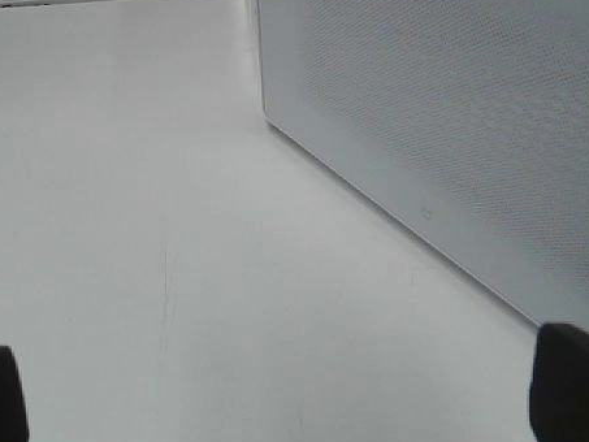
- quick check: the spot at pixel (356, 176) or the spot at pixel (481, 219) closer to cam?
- the spot at pixel (481, 219)
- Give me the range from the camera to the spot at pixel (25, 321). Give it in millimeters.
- 425 millimetres
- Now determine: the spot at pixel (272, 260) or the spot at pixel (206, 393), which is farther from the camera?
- the spot at pixel (272, 260)
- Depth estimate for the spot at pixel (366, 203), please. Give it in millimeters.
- 483 millimetres
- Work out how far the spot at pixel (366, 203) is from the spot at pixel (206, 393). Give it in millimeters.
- 185 millimetres
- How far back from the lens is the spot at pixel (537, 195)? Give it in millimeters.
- 339 millimetres
